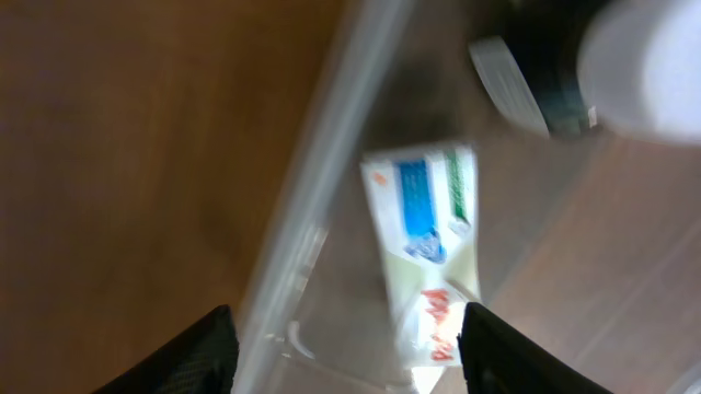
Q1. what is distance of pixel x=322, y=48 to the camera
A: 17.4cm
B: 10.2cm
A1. A

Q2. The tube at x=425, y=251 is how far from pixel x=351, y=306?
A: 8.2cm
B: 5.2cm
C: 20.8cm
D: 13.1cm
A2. A

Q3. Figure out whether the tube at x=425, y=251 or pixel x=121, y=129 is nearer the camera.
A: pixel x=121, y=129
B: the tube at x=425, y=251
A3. B

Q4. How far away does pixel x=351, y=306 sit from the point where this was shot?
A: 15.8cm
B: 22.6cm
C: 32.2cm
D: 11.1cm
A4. B

